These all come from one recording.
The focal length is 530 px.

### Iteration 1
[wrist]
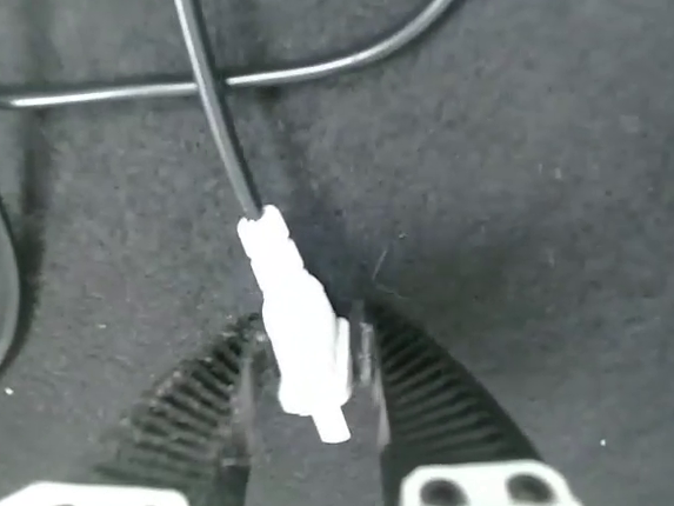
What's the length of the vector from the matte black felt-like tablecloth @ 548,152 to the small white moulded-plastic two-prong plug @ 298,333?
From the matte black felt-like tablecloth @ 548,152 to the small white moulded-plastic two-prong plug @ 298,333 it is 6.0 centimetres.

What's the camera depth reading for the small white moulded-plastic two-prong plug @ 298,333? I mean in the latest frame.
The camera sees the small white moulded-plastic two-prong plug @ 298,333 at a depth of 11.0 centimetres.


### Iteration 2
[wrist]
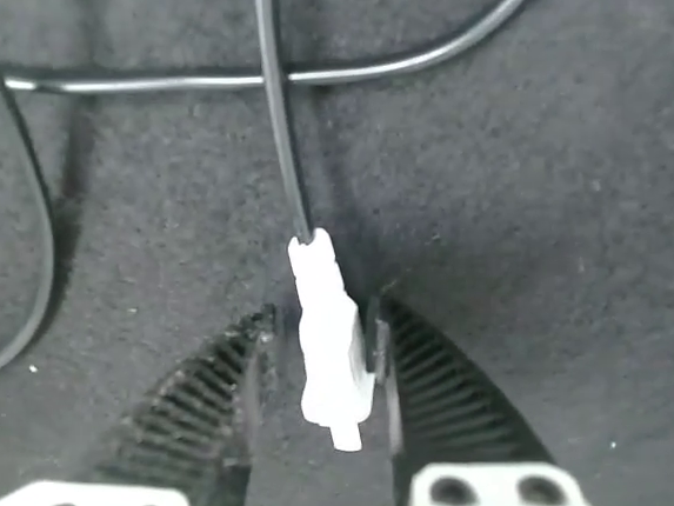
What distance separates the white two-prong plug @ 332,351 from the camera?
The z-distance from the camera to the white two-prong plug @ 332,351 is 11.4 centimetres.

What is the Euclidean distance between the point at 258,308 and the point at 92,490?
The estimated distance from the point at 92,490 to the point at 258,308 is 5.6 centimetres.

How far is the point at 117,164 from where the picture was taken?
The point at 117,164 is at a depth of 10.8 centimetres.

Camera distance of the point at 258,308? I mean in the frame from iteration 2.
Measured from the camera, the point at 258,308 is 12.5 centimetres away.

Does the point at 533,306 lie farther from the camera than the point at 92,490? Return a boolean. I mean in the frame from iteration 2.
True

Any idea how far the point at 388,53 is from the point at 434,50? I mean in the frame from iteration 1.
distance from the point at 388,53 to the point at 434,50 is roughly 0.8 centimetres

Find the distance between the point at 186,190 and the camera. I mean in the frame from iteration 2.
Measured from the camera, the point at 186,190 is 11.0 centimetres away.

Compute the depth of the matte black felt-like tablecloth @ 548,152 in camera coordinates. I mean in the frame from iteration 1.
From the lens, the matte black felt-like tablecloth @ 548,152 is about 10.1 centimetres away.

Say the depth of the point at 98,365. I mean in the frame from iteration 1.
The distance between the camera and the point at 98,365 comes out to 13.2 centimetres.

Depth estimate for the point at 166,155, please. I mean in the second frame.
Seen from the camera, the point at 166,155 lies at a depth of 10.6 centimetres.

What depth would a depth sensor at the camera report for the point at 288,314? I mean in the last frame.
In camera coordinates, the point at 288,314 has a depth of 12.6 centimetres.

